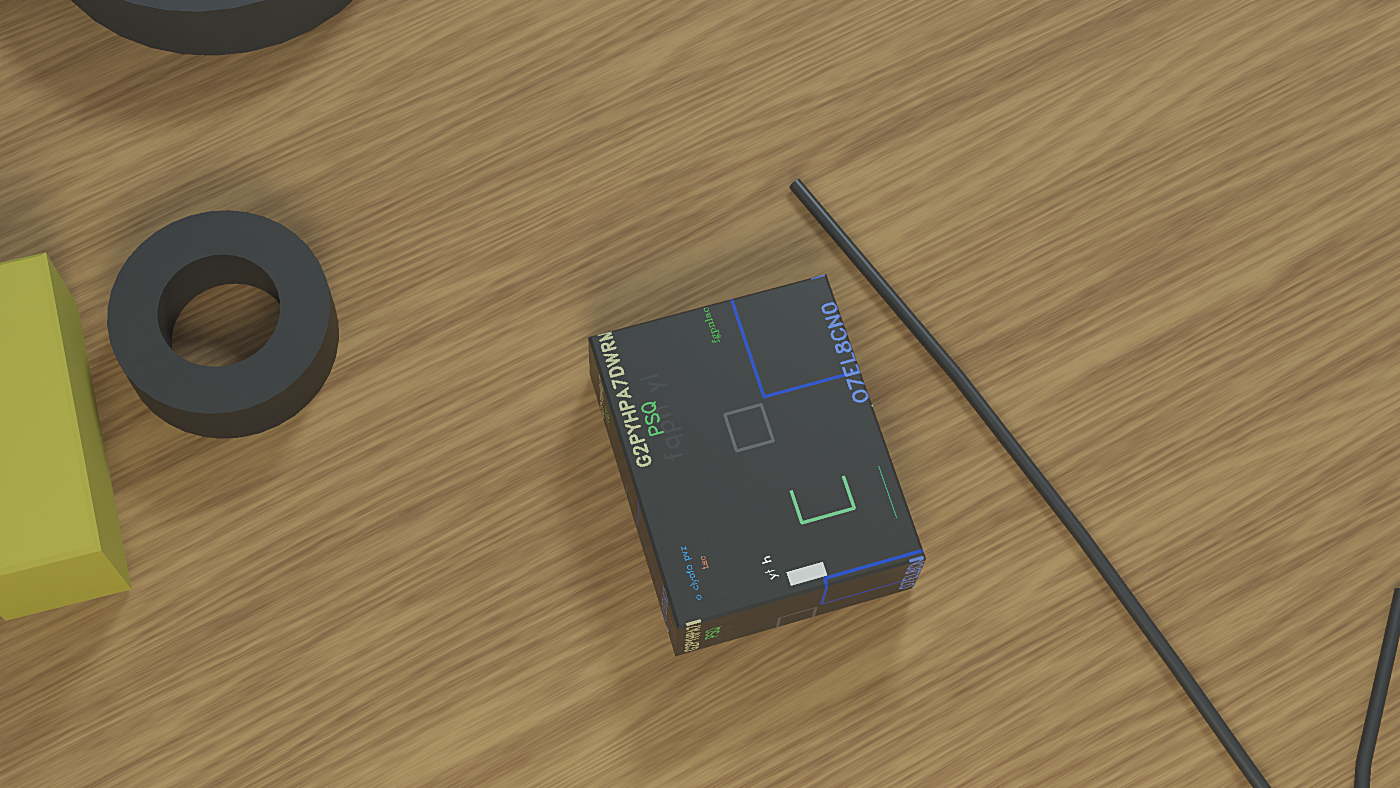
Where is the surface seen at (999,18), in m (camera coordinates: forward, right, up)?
(0.628, 0.087, 0.109)

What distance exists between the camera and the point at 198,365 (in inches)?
22.08

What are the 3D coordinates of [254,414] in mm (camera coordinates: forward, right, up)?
(562, -116, -5)

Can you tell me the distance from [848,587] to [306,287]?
0.163m

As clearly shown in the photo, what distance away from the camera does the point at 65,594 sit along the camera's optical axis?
0.547m

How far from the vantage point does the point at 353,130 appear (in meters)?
0.608

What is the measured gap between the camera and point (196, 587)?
559mm

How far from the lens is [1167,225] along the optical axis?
1.986ft

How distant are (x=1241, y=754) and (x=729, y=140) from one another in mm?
217

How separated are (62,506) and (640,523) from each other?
0.468 feet

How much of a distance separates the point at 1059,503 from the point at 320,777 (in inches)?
8.03

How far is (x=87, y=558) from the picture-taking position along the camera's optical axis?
52.7 centimetres

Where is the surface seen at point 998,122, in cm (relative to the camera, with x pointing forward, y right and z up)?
(61.5, 8.5, 7.7)

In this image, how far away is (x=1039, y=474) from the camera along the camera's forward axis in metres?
0.573

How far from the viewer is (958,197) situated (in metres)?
0.606

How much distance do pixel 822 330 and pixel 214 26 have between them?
19.2 centimetres

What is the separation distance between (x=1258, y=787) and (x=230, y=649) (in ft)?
0.865

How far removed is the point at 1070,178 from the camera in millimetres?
610
